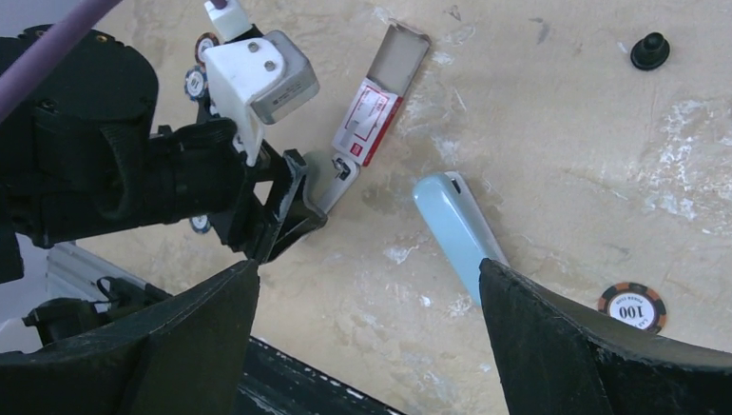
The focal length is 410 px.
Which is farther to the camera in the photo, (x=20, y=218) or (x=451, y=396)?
(x=451, y=396)

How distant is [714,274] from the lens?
0.835 ft

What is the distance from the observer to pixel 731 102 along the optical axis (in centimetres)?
24.9

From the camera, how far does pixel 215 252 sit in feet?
1.594

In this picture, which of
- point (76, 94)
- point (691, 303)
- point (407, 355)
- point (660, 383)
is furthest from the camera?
point (407, 355)

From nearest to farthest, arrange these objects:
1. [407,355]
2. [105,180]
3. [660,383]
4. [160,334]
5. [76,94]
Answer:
[660,383]
[160,334]
[76,94]
[105,180]
[407,355]

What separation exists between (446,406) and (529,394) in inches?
10.88

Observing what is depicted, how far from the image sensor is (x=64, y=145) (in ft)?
0.606

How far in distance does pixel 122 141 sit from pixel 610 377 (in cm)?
20.7

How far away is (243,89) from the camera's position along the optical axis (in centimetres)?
23.0

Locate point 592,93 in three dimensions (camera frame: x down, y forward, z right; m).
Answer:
(-0.079, 0.286, 0.158)

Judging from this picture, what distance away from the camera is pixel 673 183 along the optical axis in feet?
0.866

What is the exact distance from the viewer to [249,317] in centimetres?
13.8

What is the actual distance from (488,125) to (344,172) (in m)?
0.131

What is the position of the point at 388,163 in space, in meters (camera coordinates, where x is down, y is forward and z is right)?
(-0.039, 0.368, 0.020)

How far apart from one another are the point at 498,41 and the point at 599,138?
0.344ft

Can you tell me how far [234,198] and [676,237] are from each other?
0.294m

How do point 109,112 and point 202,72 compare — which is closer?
point 109,112

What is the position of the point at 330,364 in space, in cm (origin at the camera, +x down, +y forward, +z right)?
(15.6, 40.6, -3.5)

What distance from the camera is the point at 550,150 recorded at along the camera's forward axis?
11.84 inches

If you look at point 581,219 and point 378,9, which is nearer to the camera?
point 581,219

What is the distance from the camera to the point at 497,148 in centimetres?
32.0

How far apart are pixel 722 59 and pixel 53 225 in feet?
1.305
